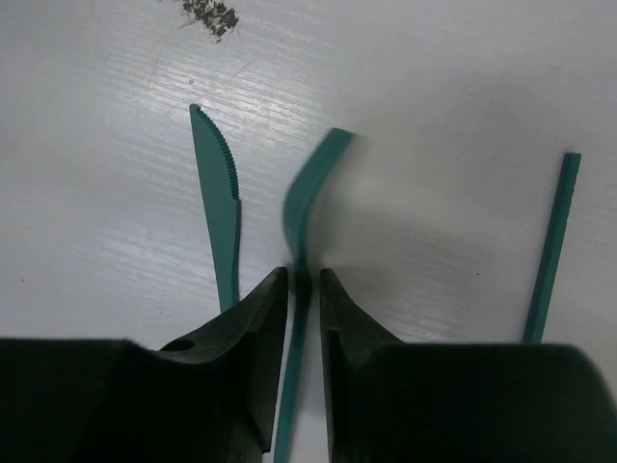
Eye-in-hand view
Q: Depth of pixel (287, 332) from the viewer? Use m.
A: 0.158
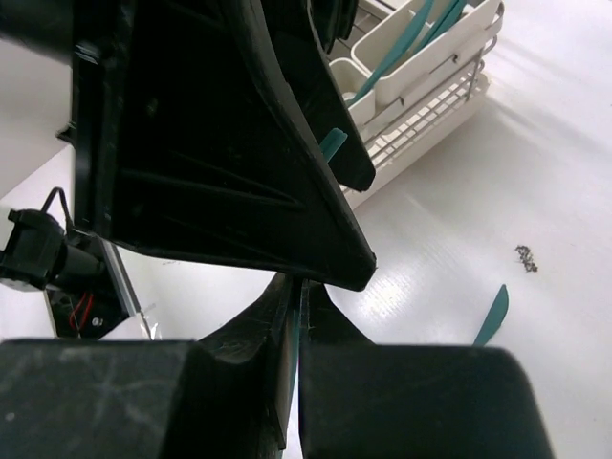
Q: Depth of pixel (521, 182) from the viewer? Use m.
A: 0.397
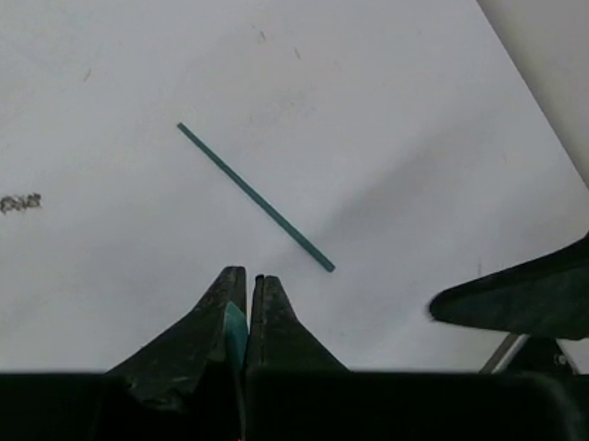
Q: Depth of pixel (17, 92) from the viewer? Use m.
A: 0.408
